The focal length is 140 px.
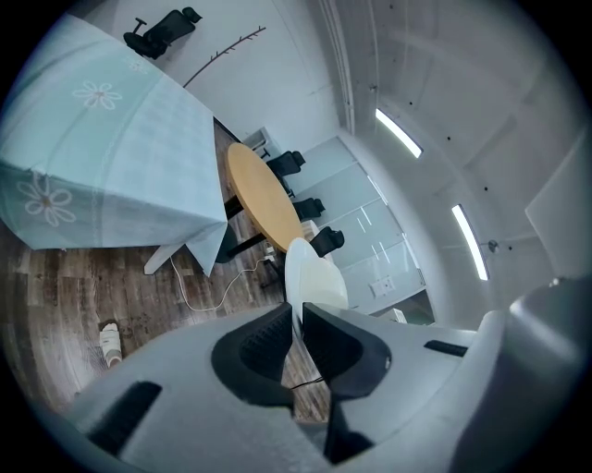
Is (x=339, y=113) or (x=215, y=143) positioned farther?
(x=339, y=113)

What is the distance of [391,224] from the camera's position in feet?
8.41

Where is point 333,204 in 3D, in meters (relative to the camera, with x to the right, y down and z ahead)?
(0.836, -0.695, 3.031)

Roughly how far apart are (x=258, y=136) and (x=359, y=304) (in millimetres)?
4317

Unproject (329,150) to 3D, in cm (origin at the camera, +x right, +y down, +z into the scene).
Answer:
(87.3, -222.5, 324.7)

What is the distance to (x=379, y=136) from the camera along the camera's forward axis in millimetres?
2777

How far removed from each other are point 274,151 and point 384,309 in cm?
410.7

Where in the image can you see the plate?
[313,274]

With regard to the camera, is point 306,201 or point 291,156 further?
point 306,201

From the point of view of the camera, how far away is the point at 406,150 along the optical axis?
96.93 inches

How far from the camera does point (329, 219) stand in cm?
301.5

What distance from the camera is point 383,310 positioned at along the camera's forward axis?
8.139 feet

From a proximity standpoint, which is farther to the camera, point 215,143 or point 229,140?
point 229,140

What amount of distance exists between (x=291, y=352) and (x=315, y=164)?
12.417ft

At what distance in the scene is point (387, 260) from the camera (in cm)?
250.3

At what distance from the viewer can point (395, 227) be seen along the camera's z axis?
2527 mm

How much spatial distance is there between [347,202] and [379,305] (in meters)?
2.27

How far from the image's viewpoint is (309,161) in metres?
3.39
